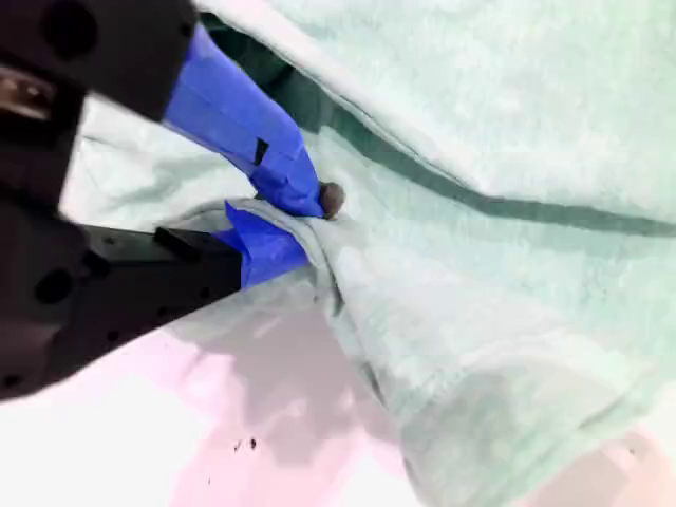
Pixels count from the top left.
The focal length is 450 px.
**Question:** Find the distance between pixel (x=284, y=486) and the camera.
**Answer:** That's 6.6 in.

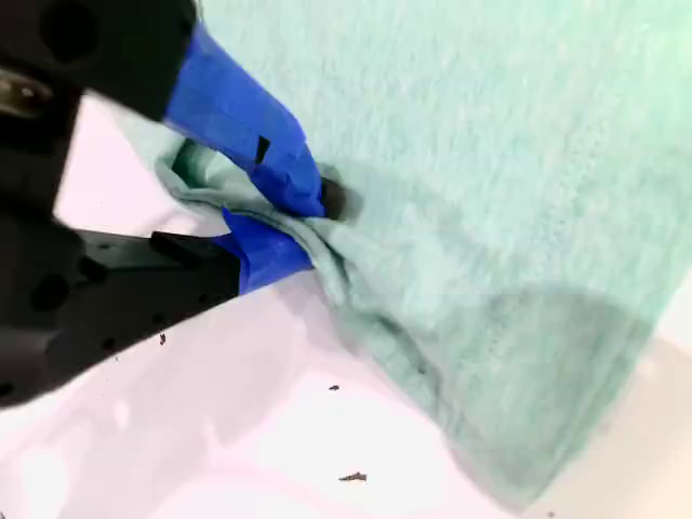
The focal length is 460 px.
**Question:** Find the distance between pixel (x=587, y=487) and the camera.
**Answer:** That's 4.1 in.

